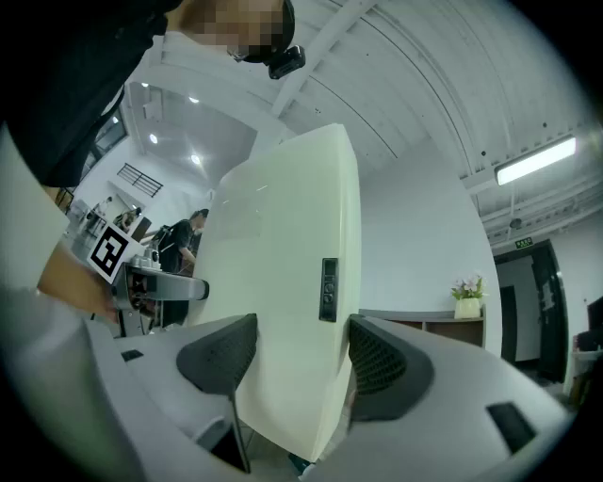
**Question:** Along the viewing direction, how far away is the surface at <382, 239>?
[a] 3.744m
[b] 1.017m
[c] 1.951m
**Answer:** [b]

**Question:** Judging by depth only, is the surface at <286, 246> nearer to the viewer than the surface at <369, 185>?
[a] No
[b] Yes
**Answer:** [b]

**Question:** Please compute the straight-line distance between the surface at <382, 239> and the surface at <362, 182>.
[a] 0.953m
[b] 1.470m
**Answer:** [a]

